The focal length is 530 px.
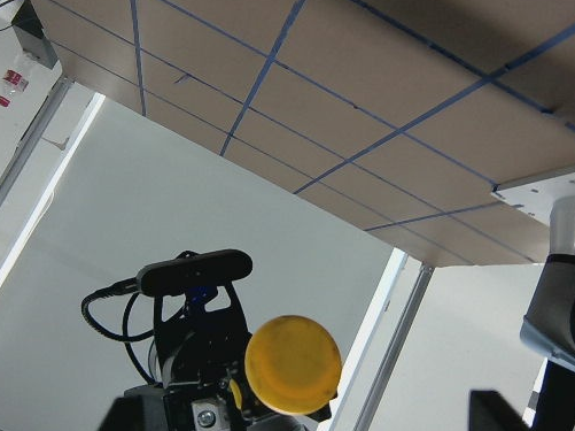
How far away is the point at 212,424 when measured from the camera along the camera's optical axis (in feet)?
0.928

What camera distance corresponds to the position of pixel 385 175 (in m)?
1.087

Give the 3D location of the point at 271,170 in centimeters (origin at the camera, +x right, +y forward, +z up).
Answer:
(-4.3, 142.9, 12.0)

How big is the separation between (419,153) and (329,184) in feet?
1.344

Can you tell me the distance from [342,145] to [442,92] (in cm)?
34.2

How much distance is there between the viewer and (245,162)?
57.98 inches

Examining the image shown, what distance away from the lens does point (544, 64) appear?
0.577 metres

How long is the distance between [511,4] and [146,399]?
0.475 meters

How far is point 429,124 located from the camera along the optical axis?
0.808 meters

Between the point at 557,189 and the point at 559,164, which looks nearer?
the point at 559,164

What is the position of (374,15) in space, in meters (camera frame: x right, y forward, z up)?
(0.101, 0.623, 0.232)

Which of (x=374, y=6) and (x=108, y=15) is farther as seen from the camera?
(x=108, y=15)

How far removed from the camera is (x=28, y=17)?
1252 mm

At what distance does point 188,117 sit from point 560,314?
92.1 cm

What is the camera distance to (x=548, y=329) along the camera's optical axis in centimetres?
74.7

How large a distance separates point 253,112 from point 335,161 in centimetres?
20.5

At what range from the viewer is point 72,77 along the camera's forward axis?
4.733 feet

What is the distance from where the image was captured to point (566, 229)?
0.795 m

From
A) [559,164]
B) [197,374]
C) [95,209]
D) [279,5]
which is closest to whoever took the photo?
[197,374]

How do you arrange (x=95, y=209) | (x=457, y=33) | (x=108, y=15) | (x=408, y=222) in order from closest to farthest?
1. (x=457, y=33)
2. (x=108, y=15)
3. (x=408, y=222)
4. (x=95, y=209)

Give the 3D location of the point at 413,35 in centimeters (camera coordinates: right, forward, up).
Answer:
(14.7, 62.7, 21.0)

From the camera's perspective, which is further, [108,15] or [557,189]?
[108,15]

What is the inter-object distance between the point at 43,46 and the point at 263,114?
2.228ft
